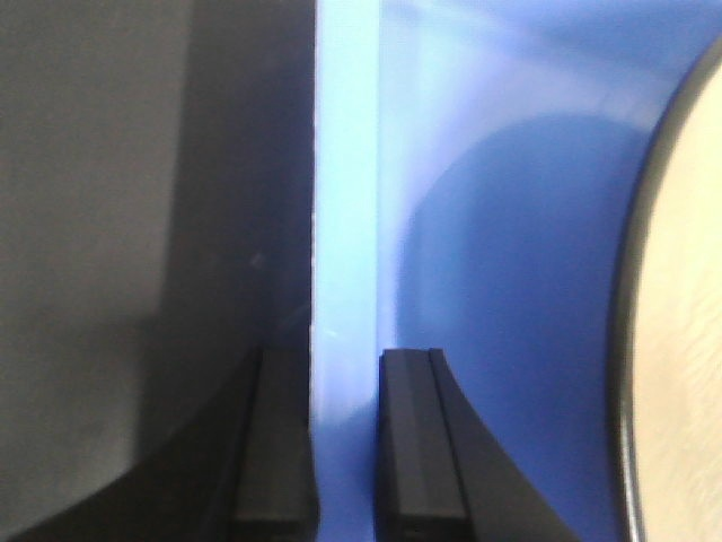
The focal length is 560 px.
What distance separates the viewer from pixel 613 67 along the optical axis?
0.748 ft

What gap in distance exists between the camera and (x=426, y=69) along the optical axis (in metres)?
0.216

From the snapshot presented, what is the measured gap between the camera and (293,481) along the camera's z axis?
0.254 ft

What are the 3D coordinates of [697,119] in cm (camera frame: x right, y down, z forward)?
(8.0, -2.9, 12.7)

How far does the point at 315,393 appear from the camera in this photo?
0.320ft

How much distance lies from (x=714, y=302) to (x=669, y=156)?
0.203ft

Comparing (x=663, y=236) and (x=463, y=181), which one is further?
(x=463, y=181)

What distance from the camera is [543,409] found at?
0.634ft

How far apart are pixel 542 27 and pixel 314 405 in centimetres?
19.0

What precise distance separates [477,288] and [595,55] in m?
0.109

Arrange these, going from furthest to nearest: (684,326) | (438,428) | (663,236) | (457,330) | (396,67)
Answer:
(396,67)
(457,330)
(684,326)
(663,236)
(438,428)

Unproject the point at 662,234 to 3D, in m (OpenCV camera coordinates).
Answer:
(0.071, -0.003, 0.126)

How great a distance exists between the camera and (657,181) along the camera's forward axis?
115 mm

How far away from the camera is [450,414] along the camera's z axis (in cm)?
8.9

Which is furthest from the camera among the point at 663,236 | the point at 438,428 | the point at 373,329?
the point at 663,236

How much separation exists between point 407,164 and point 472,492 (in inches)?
5.75

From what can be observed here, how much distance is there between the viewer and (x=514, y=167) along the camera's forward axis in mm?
212

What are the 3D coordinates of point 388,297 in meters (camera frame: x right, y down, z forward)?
(0.014, 0.017, 0.190)

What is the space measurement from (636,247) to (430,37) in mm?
136

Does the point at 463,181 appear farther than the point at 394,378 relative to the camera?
Yes

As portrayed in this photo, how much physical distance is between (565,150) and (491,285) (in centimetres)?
6.7

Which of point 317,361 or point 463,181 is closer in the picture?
point 317,361

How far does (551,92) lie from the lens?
0.222 meters
